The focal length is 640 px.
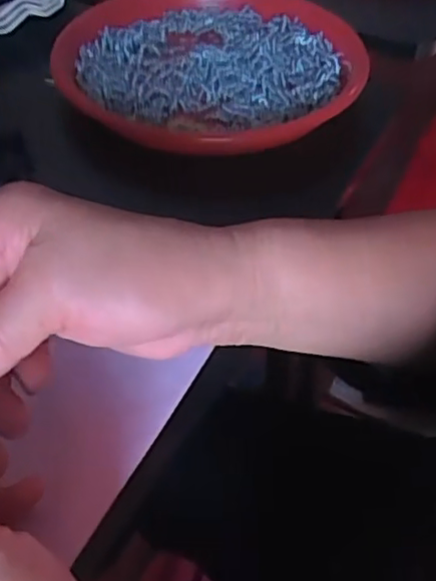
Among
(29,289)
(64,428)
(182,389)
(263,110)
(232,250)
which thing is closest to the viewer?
(29,289)

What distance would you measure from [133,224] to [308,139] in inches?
9.61

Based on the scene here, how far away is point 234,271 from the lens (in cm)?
25.2

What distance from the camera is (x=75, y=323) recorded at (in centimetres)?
23.2

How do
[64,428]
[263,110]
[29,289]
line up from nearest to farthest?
[29,289] < [64,428] < [263,110]

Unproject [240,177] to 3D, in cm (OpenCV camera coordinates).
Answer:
(1.6, -8.2, 45.8)

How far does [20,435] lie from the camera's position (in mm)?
273

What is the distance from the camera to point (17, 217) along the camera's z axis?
0.763 ft

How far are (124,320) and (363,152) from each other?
0.31 m

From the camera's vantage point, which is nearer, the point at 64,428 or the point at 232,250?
the point at 232,250

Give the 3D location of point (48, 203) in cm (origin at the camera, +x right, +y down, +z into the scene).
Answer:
(-6.1, -3.2, 23.4)

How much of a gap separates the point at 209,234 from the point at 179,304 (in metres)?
0.03

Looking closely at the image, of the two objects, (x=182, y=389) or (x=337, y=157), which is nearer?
(x=182, y=389)

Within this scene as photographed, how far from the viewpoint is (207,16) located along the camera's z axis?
57.2cm

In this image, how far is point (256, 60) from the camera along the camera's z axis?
0.51 meters

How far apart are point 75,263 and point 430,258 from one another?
0.17 metres

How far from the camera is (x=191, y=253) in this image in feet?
0.81

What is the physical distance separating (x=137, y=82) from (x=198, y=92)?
50 millimetres

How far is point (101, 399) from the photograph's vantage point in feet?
0.96

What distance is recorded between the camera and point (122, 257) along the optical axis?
0.23 m

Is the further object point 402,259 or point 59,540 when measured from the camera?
point 402,259

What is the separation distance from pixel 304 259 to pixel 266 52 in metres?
0.30

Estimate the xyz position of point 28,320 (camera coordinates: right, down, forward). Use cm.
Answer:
(-6.7, 1.0, 23.1)
